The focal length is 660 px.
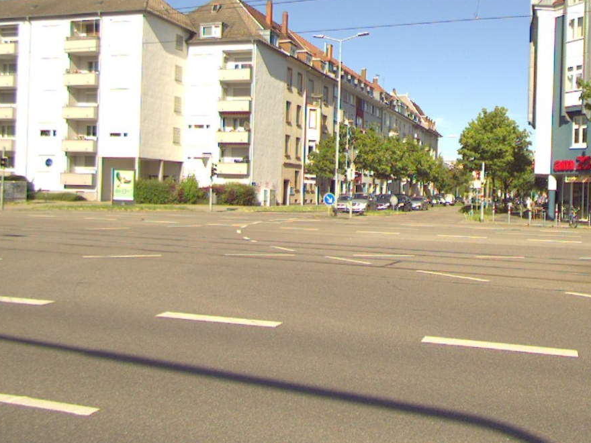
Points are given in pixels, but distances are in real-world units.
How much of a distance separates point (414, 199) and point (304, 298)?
205 feet

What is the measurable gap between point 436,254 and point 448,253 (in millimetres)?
516

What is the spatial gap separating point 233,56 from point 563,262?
1963 inches

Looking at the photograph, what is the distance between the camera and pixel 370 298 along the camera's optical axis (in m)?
8.43

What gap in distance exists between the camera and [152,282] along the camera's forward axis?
9.52 meters

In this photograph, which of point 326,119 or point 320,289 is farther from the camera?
point 326,119

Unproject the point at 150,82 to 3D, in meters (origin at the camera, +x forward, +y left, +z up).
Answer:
(55.22, 11.96, 11.08)

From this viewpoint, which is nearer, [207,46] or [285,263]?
[285,263]

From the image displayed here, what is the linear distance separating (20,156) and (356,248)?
49641 mm

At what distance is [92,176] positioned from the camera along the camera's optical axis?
5519 centimetres

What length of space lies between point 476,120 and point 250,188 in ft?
69.4

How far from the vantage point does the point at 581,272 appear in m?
11.5

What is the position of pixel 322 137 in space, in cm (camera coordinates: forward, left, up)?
(6121, -250, 755)

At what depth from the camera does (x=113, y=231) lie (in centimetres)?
1869

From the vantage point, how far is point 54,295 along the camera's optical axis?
27.6 ft

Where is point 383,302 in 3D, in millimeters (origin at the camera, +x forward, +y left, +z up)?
(8242, -1107, -969)

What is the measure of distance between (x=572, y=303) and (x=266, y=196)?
5274 cm

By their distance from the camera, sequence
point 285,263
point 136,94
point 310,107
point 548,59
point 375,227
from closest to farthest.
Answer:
point 285,263 < point 375,227 < point 548,59 < point 136,94 < point 310,107

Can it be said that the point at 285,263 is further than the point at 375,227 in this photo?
No

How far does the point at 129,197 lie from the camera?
41146 mm

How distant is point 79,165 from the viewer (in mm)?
57252

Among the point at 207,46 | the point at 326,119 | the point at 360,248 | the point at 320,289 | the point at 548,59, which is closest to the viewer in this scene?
the point at 320,289

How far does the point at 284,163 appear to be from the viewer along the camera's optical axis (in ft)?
215
